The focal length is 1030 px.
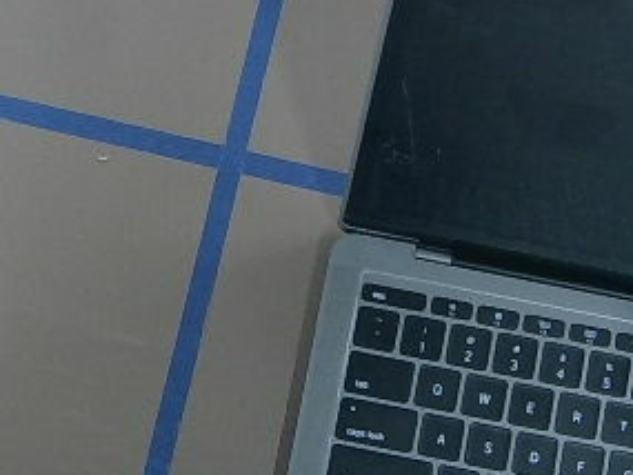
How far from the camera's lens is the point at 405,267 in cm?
42.5

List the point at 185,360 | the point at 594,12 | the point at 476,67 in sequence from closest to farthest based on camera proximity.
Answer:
the point at 594,12 < the point at 476,67 < the point at 185,360

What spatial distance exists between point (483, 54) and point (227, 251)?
150 mm

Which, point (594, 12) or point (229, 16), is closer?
point (594, 12)

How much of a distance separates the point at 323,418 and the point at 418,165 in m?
0.112

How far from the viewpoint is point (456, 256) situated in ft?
1.407

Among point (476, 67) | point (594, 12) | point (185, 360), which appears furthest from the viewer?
point (185, 360)

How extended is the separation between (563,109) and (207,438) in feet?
0.641

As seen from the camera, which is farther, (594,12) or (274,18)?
(274,18)

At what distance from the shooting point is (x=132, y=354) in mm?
426

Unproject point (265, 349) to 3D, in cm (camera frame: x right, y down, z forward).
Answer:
(-2.1, 4.6, 42.8)

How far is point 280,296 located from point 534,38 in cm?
16.2

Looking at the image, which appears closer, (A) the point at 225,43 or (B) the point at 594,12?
(B) the point at 594,12

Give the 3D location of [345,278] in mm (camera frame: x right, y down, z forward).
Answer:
(12, 17, 424)

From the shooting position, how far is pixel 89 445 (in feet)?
1.391

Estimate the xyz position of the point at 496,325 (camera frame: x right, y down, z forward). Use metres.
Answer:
(0.074, 0.036, 0.424)

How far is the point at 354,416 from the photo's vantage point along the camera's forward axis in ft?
1.376

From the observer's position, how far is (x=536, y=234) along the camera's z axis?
0.409 meters

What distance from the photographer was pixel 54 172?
0.430 metres

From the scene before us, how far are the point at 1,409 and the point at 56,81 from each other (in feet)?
0.449

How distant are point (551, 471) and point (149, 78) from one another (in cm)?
23.1

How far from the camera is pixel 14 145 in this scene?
43.1cm

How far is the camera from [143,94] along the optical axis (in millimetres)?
433
